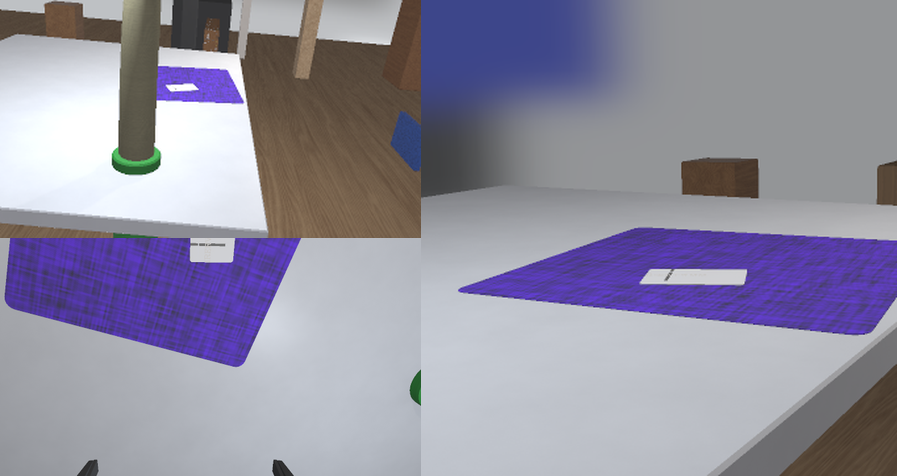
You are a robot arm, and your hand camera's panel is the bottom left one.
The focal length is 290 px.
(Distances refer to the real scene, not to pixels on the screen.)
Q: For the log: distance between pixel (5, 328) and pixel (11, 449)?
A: ~0.20 m
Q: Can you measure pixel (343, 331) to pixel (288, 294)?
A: Best guess: 0.11 m.
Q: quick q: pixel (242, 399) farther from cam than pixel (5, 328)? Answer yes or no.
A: yes
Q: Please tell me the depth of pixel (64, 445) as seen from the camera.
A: It's roughly 0.44 m from the lens.
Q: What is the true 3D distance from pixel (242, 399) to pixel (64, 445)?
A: ~0.29 m
